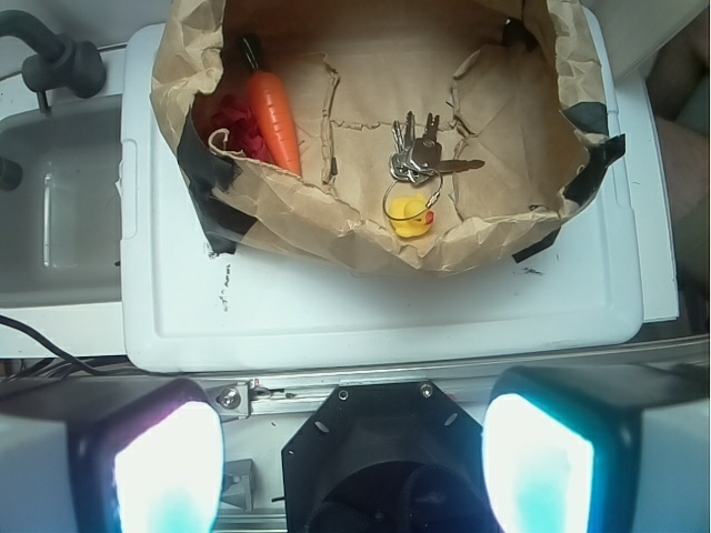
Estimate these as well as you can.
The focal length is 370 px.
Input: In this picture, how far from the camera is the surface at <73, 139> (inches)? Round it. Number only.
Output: 12
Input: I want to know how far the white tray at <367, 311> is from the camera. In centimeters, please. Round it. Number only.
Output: 28
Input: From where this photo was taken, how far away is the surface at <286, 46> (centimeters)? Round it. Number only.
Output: 29
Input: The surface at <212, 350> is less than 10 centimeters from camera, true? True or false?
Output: false
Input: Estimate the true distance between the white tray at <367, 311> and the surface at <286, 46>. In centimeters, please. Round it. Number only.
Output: 22
